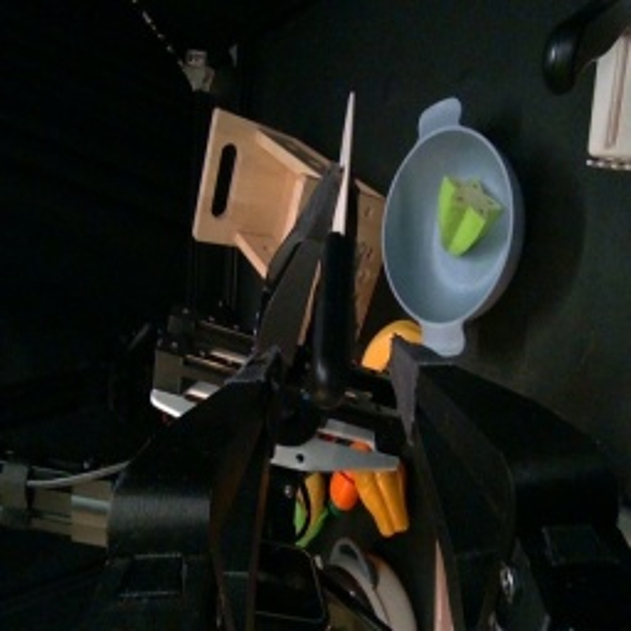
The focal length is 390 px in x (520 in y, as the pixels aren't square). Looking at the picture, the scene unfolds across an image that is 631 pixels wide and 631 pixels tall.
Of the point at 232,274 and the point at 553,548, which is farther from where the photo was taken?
the point at 232,274

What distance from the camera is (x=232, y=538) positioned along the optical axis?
0.351 ft

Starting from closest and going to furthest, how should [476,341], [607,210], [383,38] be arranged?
[607,210]
[476,341]
[383,38]

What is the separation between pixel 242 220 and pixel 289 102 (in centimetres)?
16.9

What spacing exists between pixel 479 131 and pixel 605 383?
196 millimetres

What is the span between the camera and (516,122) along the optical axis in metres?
0.337

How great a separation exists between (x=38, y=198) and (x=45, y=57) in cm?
19.3

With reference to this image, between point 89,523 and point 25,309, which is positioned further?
point 25,309

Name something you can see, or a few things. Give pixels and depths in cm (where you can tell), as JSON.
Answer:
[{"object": "wooden box", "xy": [257, 188], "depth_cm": 57.3}, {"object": "handle", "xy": [316, 326]}, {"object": "blue bowl", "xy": [457, 210], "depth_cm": 33.6}, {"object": "blade", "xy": [343, 161]}]

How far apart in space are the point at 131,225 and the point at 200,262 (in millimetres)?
149

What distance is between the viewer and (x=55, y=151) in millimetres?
713

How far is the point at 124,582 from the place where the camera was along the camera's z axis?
2.80 inches

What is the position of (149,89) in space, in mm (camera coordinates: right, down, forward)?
(-355, -353, 809)

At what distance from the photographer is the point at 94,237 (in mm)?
755

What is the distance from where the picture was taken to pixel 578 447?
0.077m

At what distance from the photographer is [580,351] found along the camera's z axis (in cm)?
29.5

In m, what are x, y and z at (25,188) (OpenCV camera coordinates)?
(-0.525, -0.169, 0.689)

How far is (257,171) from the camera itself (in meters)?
0.563
